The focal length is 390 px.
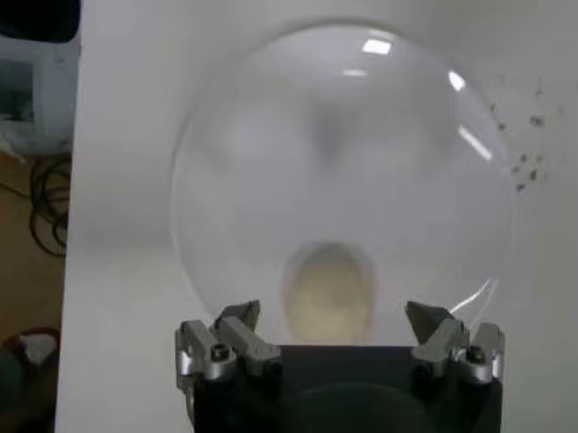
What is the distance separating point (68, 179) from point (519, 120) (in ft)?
3.431

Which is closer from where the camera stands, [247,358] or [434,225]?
[247,358]

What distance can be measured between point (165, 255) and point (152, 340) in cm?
7.7

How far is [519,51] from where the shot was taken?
1.233 ft

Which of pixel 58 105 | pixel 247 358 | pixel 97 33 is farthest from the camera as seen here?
pixel 58 105

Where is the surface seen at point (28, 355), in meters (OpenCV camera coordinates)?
(-0.649, 0.349, 1.005)

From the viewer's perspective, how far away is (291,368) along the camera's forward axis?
0.497 feet

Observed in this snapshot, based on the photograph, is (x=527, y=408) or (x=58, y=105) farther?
(x=58, y=105)

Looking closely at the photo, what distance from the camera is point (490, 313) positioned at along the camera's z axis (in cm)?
37.4

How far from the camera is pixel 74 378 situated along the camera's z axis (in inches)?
13.81

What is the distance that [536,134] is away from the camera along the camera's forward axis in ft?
1.236

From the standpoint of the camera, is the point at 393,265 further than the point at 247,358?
Yes

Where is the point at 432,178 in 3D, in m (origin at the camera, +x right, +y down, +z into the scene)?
(0.141, -0.038, 0.368)

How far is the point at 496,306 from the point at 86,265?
391 millimetres

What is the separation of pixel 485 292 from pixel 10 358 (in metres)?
1.096

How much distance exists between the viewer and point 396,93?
1.185 ft

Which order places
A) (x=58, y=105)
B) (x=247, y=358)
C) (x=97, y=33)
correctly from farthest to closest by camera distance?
(x=58, y=105) → (x=97, y=33) → (x=247, y=358)

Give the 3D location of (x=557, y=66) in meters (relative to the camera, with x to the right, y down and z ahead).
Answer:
(0.279, -0.156, 0.378)

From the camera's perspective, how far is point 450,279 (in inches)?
14.61

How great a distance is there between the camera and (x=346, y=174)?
364 mm

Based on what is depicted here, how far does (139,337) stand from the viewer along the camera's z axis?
35.4 centimetres

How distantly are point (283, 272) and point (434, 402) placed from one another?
0.237 metres

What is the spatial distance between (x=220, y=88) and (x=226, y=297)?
0.610 feet
